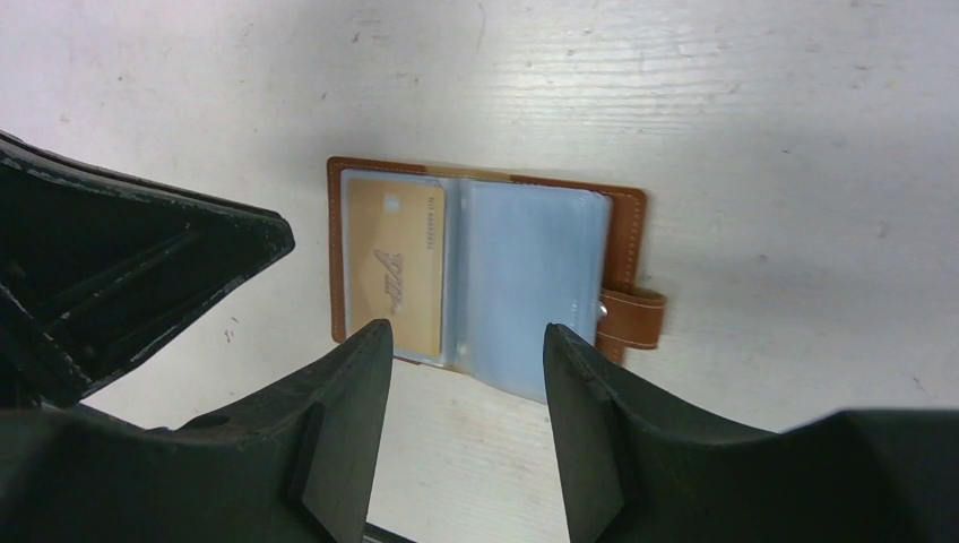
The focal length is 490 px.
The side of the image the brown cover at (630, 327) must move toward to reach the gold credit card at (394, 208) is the left.
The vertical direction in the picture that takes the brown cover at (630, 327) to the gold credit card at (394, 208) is up.
